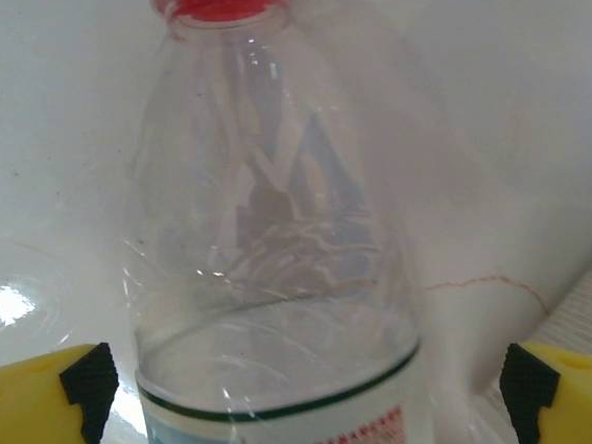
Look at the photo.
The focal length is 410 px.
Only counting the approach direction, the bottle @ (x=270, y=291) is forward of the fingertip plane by 3.3 cm.
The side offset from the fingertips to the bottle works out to 1.0 cm to the left.
